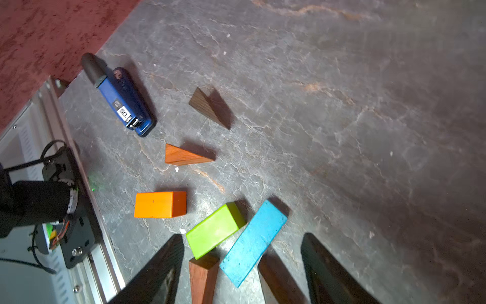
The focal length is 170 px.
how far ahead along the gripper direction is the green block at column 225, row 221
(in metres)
0.072 meters
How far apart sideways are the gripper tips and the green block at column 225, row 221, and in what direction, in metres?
0.018 meters to the left
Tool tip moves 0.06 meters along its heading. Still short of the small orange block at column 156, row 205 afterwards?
yes
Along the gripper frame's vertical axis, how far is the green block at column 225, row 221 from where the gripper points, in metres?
0.062 meters down
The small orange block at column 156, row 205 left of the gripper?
yes
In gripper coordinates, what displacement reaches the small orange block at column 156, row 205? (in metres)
0.109 meters to the left / 0.070 meters down / 0.102 meters forward
